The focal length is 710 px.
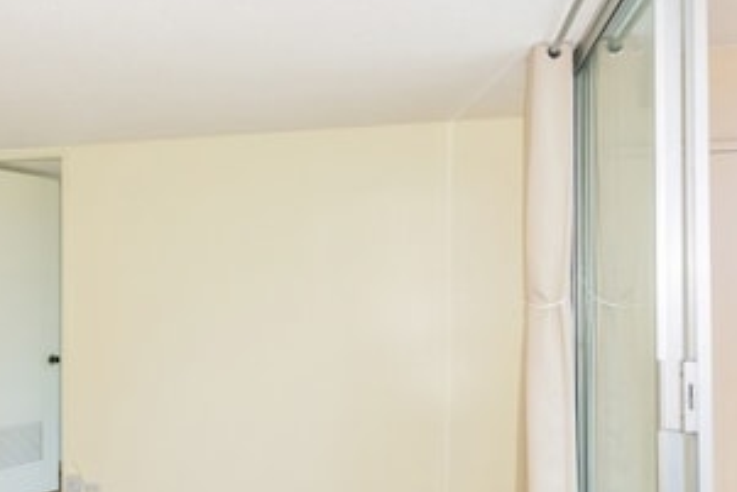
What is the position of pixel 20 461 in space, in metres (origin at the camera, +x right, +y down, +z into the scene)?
(-2.47, 1.53, 4.65)

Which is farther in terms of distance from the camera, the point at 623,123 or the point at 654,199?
the point at 623,123

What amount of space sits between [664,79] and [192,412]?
3182 millimetres

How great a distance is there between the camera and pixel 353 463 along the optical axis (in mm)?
4028

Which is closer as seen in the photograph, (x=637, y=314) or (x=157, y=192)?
(x=637, y=314)

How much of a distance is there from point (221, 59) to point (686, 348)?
78.3 inches

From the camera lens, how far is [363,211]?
4.14 m

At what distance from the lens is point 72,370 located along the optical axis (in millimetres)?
4191

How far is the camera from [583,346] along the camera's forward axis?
114 inches

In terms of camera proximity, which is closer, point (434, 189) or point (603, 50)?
point (603, 50)

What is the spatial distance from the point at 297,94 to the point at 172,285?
4.91 feet

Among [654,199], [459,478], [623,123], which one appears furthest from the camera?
[459,478]

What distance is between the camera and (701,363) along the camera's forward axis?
5.75ft

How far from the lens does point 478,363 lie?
4028 millimetres

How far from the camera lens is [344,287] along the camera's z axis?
4112 millimetres

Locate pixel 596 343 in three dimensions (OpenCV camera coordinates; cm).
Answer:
(81, 36, 275)

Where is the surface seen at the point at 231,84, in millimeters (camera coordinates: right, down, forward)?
(-641, -735, 3212)

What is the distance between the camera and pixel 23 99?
3.24 m

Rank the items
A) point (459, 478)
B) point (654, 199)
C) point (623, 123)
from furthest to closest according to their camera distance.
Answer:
point (459, 478)
point (623, 123)
point (654, 199)

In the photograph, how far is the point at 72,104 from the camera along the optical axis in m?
3.38

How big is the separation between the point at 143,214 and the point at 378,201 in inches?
56.4

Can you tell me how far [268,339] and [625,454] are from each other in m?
2.25

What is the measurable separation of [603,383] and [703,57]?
50.1 inches
